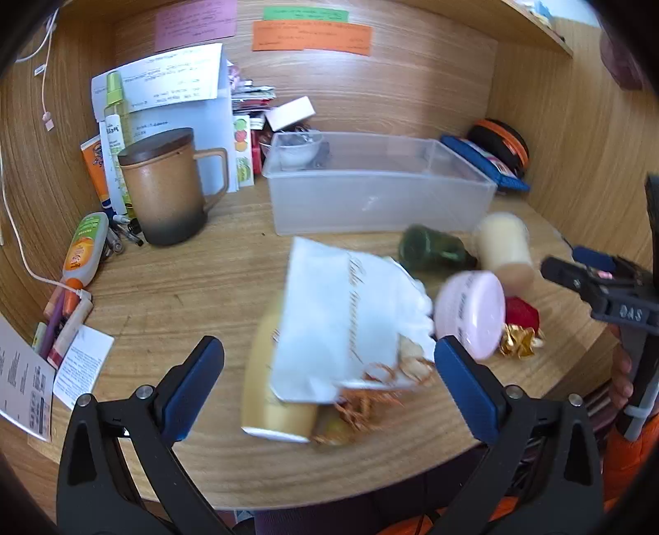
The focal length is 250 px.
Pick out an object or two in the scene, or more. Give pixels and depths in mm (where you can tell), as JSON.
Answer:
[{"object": "pink round case", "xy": [470, 315], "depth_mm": 135}, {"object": "brown lidded mug", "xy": [169, 189], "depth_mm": 203}, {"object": "white cloth pouch", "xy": [346, 317], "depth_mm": 139}, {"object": "clear plastic bin", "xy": [382, 202]}, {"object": "red velvet pouch", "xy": [521, 315], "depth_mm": 170}, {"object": "dark green bottle", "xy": [433, 249], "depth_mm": 210}]

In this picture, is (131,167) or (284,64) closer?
(131,167)

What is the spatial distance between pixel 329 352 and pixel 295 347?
0.060ft

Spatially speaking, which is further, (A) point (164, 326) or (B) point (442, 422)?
(A) point (164, 326)

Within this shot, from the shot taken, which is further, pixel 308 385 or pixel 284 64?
pixel 284 64

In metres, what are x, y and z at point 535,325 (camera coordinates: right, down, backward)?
(0.194, 0.056, -0.174)

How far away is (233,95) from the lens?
0.882 ft

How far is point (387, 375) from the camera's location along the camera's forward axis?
4.95 inches

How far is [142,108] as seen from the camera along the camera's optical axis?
202 mm

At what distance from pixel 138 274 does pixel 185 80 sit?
8.68 inches

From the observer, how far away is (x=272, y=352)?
141 millimetres

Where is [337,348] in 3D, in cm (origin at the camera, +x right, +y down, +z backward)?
(0.4, 4.4, -12.9)

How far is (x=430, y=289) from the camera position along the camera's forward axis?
0.720 ft

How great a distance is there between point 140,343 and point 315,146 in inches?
12.85

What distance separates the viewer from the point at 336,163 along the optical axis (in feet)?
1.19

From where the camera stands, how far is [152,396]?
0.06 metres

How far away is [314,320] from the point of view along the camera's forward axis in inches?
5.37

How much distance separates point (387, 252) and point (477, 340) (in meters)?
0.14
